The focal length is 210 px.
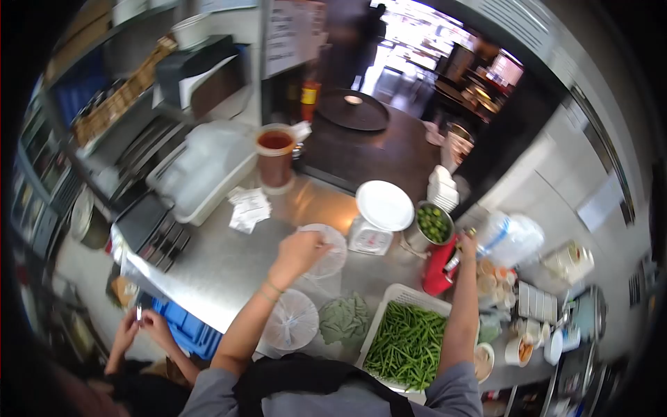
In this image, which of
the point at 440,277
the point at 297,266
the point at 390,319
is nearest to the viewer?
the point at 297,266

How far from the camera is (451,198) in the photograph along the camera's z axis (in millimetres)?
667

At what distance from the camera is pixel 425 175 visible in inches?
33.33

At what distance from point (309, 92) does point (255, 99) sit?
0.810 ft

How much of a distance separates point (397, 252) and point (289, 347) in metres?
0.49

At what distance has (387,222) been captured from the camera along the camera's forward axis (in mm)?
541

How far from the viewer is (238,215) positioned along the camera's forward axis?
616 millimetres

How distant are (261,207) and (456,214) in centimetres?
65.8

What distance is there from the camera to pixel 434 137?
3.452 feet

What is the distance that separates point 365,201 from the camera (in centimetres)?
55.8

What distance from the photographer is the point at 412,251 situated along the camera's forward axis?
0.69m

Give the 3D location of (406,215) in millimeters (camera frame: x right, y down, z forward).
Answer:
(178, 7, 561)

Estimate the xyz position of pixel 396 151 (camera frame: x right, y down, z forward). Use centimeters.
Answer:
(24.8, -26.8, 89.7)

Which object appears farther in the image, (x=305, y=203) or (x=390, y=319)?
(x=305, y=203)

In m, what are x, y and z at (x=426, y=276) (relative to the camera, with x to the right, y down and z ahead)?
(0.286, 0.211, 0.648)

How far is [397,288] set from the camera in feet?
1.74

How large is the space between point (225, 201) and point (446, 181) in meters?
0.79

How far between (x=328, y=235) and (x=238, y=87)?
52.2 centimetres

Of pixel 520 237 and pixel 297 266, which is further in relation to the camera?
pixel 520 237

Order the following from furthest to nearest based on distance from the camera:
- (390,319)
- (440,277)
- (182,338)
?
(182,338) → (440,277) → (390,319)

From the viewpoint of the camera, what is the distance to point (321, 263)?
521 mm

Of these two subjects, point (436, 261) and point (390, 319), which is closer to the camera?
point (390, 319)

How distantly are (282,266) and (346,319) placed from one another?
29.2 centimetres
